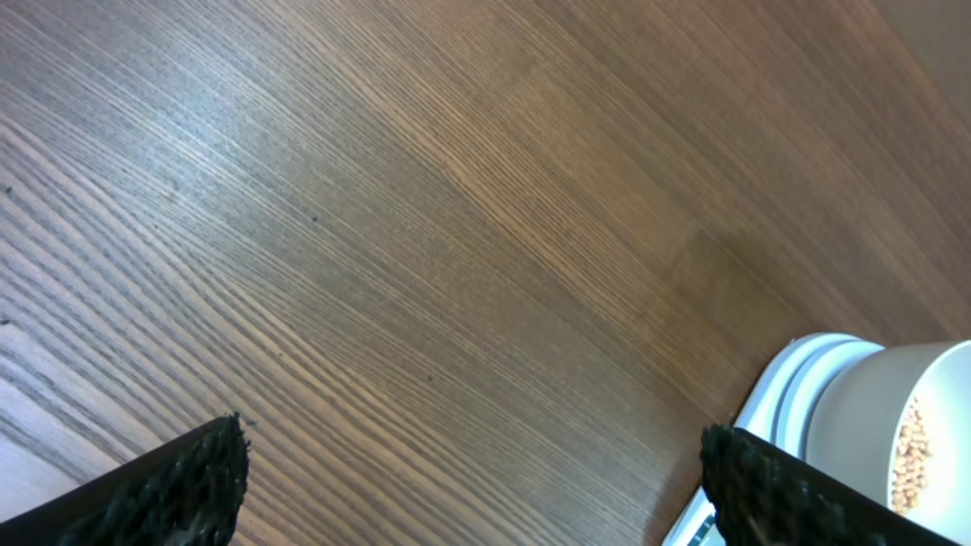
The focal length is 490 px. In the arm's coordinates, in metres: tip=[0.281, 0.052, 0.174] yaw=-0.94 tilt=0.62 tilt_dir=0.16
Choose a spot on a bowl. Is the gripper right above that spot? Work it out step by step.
Bowl: at (905, 372)
Spot straight below the gripper: (379, 361)
Offset right in the picture ≈ 0.286 m
Offset up in the picture ≈ -0.003 m
Picture right, in the arm's axes = (cos(yaw), sin(yaw)) = (cos(-0.94), sin(-0.94)) = (0.590, -0.808)
Picture up, in the arm's axes = (-sin(yaw), cos(yaw)) = (0.808, 0.590)
Move = offset right · picture right + offset up · picture up = 0.286 · (0.590, -0.808) + (-0.003) · (0.808, 0.590) = (0.166, -0.233) m
Target = tip + move = (0.281, 0.052) + (0.166, -0.233) = (0.447, -0.181) m
Distance to move = √(0.166² + (-0.233)²) = 0.286 m
Lined up (within 0.02 m)? 0.286 ≥ 0.02, so no
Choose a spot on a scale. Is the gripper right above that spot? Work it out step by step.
Scale: at (817, 355)
Spot straight below the gripper: (379, 361)
Offset right in the picture ≈ 0.297 m
Offset up in the picture ≈ 0.002 m
Picture right, in the arm's axes = (cos(yaw), sin(yaw)) = (cos(-0.94), sin(-0.94)) = (0.590, -0.808)
Picture up, in the arm's axes = (-sin(yaw), cos(yaw)) = (0.808, 0.590)
Move = offset right · picture right + offset up · picture up = 0.297 · (0.590, -0.808) + 0.002 · (0.808, 0.590) = (0.177, -0.239) m
Target = tip + move = (0.281, 0.052) + (0.177, -0.239) = (0.458, -0.187) m
Distance to move = √(0.177² + (-0.239)²) = 0.297 m
Lined up (within 0.02 m)? 0.297 ≥ 0.02, so no
